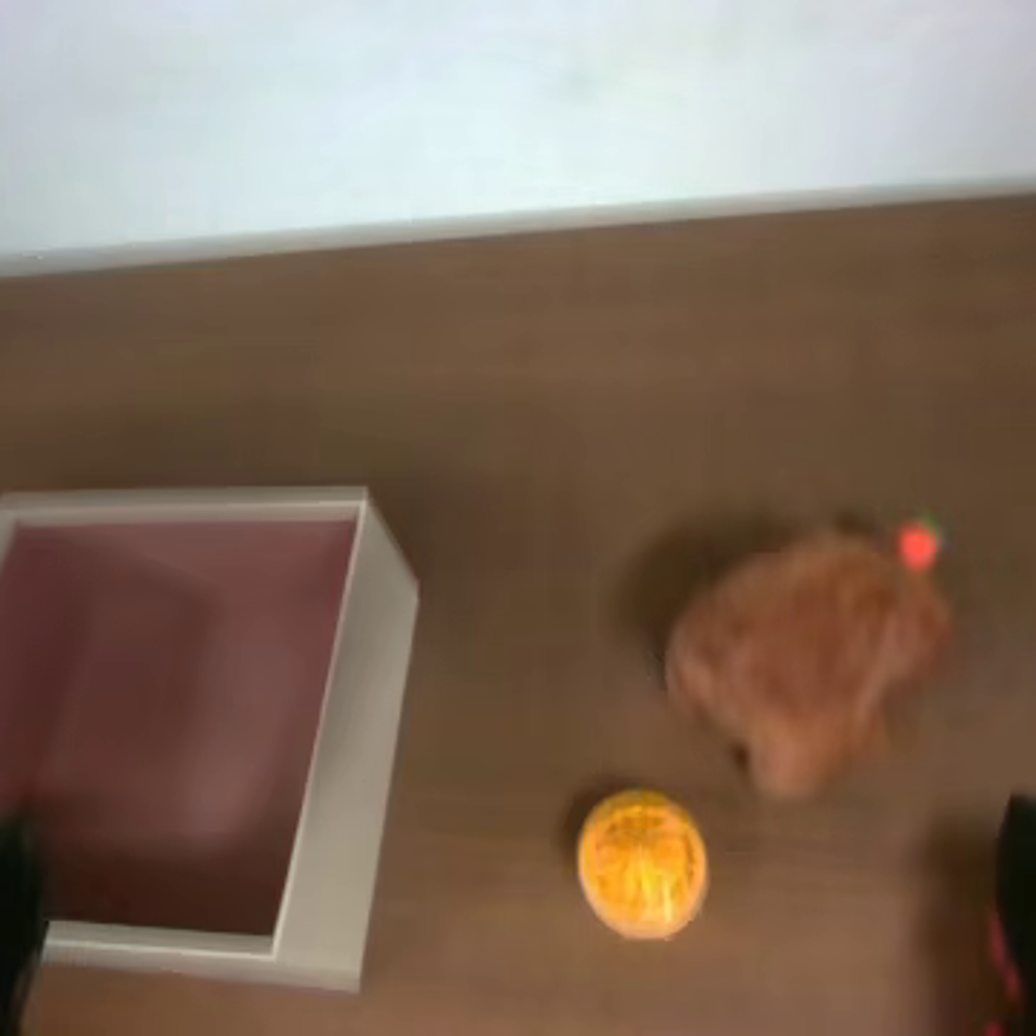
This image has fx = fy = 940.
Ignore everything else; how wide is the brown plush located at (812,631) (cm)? 9.9 cm
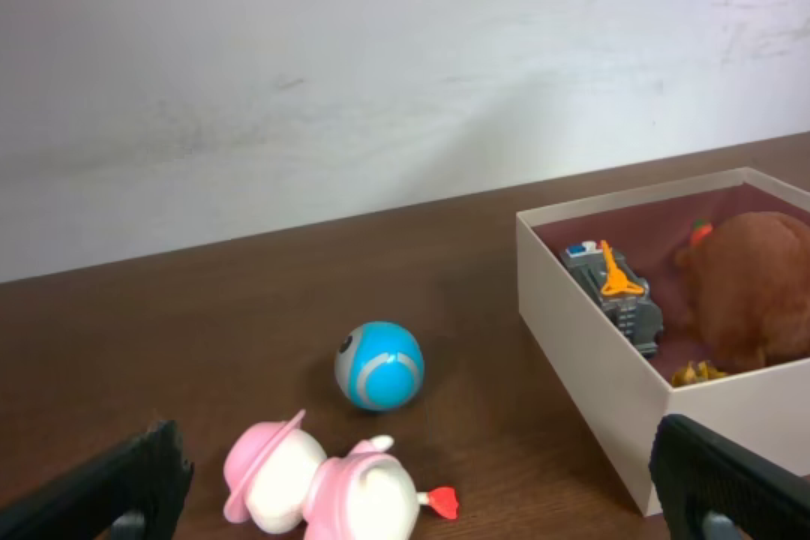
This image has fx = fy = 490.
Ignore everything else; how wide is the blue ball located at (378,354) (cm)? 5.7 cm
